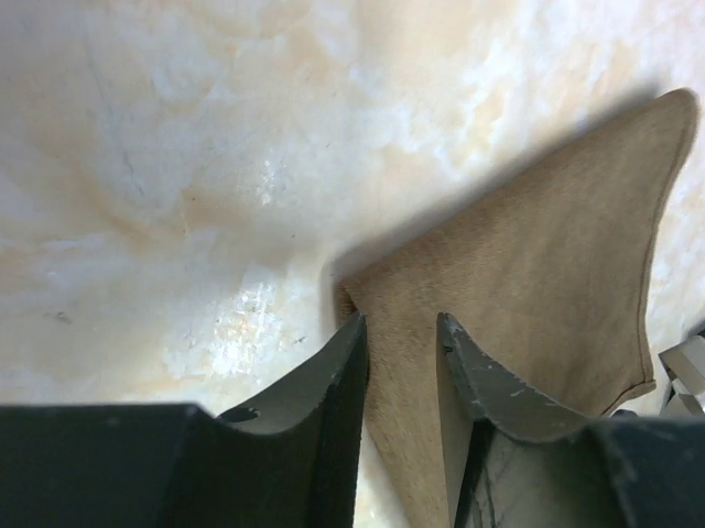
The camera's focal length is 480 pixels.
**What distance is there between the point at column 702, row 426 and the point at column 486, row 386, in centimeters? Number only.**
6

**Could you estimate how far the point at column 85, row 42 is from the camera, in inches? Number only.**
5

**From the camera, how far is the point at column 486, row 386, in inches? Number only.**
3

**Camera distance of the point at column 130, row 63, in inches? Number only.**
5

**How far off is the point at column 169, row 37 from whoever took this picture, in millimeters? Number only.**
125

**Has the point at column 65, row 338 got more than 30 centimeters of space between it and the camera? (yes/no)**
No.

